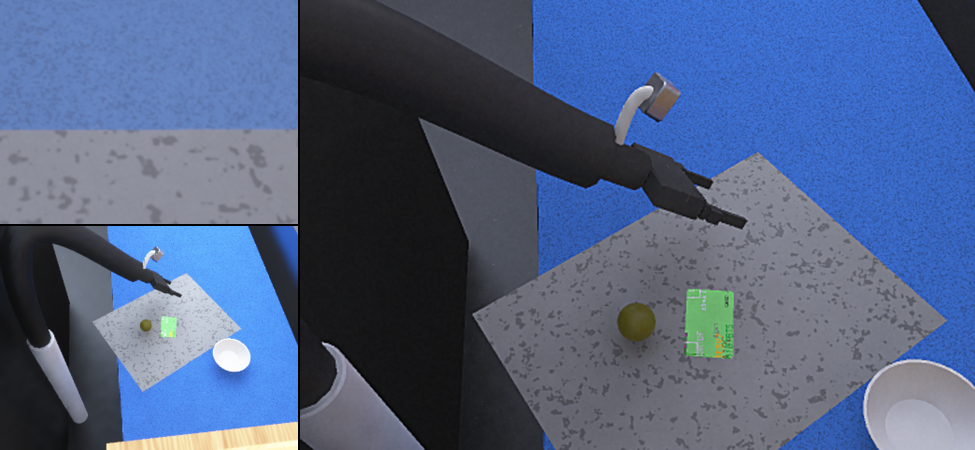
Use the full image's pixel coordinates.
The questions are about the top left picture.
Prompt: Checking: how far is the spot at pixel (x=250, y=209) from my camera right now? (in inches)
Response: Around 9.5 inches

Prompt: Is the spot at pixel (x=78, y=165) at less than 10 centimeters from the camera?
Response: No

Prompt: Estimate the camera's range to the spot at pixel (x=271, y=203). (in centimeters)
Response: Around 24.5 centimeters

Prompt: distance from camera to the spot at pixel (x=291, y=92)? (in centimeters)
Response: Around 31.1 centimeters

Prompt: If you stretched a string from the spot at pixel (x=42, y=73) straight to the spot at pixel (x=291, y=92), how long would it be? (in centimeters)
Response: Around 15.2 centimeters

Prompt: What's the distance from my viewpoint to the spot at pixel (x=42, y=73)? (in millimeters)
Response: Around 276 millimeters

